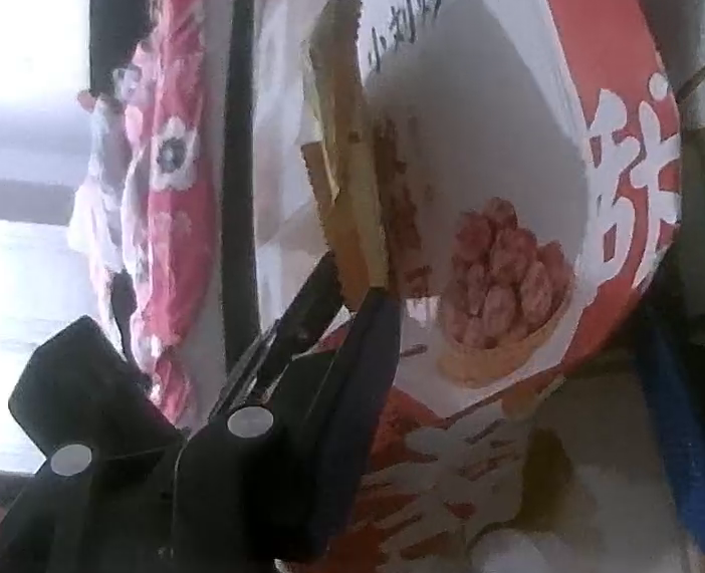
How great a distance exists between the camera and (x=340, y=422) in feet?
0.305

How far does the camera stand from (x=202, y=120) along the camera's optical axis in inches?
86.18

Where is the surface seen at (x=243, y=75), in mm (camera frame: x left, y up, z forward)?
(449, 789, 2292)

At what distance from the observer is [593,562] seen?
164mm

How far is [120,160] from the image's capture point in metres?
2.725

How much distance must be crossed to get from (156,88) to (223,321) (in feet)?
3.331

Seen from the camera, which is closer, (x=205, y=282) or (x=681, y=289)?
(x=681, y=289)

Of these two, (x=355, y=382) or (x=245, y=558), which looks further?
(x=355, y=382)

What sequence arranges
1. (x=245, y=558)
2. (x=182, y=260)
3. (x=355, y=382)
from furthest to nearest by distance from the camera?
(x=182, y=260) → (x=355, y=382) → (x=245, y=558)

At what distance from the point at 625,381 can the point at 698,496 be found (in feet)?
0.272

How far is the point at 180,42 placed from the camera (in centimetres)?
216.5

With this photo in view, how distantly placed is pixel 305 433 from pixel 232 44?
2402 millimetres

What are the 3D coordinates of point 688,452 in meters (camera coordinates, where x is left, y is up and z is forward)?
(-0.046, -0.026, 0.078)

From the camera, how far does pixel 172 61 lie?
85.98 inches

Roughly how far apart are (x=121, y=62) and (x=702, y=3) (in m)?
3.249

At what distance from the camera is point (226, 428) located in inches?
3.47

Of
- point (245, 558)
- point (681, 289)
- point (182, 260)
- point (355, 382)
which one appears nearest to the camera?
point (245, 558)

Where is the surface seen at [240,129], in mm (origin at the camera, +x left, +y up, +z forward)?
(443, 575, 2299)

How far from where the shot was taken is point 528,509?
0.623 ft

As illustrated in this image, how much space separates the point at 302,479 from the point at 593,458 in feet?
0.368

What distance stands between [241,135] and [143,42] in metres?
0.880

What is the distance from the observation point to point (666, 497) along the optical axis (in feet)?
0.455
